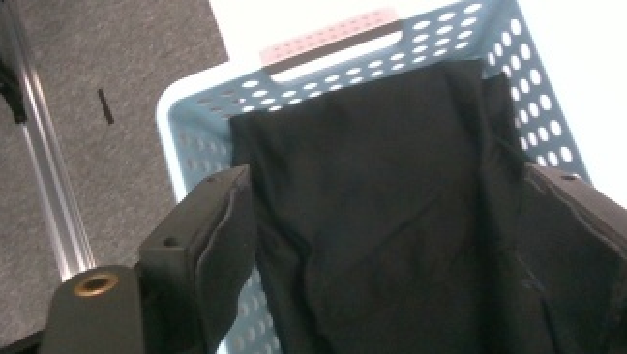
The camera is separated from the basket seen at (531, 60) by 0.214 m.
Seen from the camera, pixel (235, 43) lies at a depth of 0.319 m.
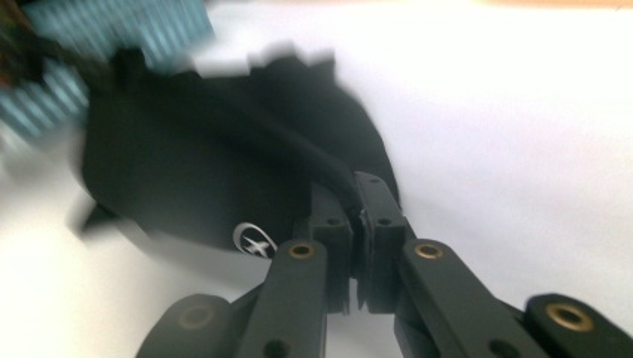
The camera is separated from the small white logo seen at (254, 240) by 0.133 m.
Seen from the camera, the black garment seen at (224, 163) lies at a depth of 0.140 m.
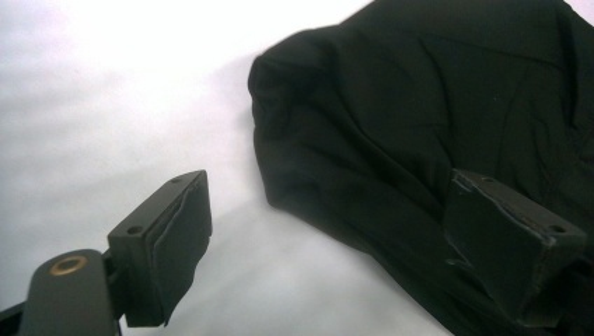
The camera is separated from the cloth seen at (420, 119) by 0.160 m.
Seen from the camera, pixel (206, 265) lies at a depth of 0.120 m.
